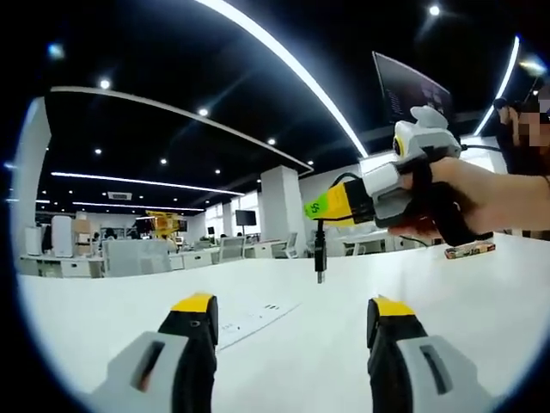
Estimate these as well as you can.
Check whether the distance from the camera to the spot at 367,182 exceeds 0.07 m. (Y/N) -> Y.
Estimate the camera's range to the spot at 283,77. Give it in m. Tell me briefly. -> Around 2.06 m.
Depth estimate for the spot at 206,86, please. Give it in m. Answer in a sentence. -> I'd estimate 1.95 m.
